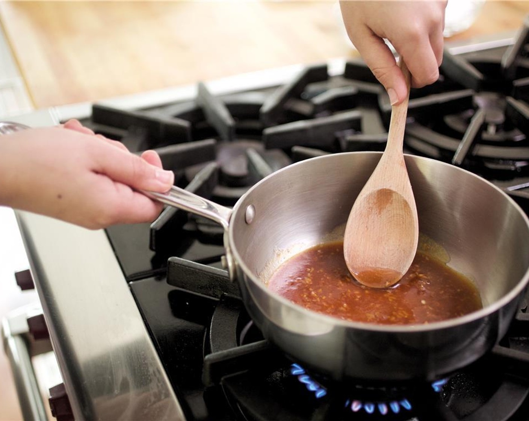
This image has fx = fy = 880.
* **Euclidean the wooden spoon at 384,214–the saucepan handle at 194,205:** 171mm
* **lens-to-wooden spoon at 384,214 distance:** 719mm
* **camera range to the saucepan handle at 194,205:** 636mm
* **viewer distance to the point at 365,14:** 697mm
